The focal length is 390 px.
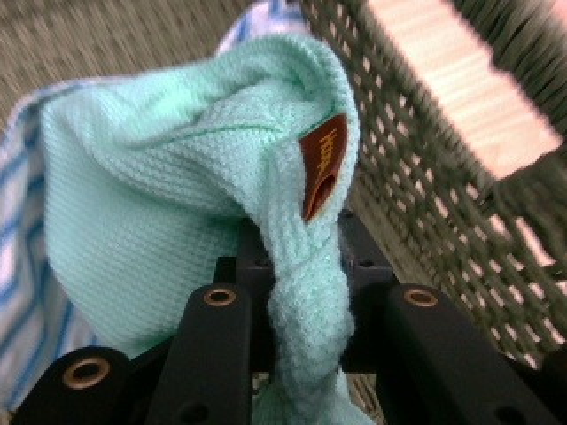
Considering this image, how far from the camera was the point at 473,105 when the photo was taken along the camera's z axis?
232 millimetres

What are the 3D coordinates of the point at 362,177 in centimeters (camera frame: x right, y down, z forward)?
(4.1, -1.8, 20.2)

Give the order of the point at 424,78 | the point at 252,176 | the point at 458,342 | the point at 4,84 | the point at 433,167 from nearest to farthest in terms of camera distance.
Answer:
1. the point at 458,342
2. the point at 252,176
3. the point at 433,167
4. the point at 4,84
5. the point at 424,78

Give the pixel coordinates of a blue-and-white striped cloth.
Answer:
(2,266)

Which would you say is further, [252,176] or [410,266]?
[410,266]

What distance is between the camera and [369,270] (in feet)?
0.259

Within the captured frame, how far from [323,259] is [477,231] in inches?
3.68

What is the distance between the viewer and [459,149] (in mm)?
136

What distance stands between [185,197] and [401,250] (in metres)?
0.129

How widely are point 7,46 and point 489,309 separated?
0.267 metres

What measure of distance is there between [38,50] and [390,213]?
0.204m

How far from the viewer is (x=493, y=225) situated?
0.139m

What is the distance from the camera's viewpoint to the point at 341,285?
0.255 ft

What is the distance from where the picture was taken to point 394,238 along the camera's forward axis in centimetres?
19.5

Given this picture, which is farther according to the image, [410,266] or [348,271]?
[410,266]

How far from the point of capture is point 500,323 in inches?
6.43

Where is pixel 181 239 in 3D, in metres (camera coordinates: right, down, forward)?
(-0.028, 0.008, 0.105)

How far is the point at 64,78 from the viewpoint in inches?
7.65
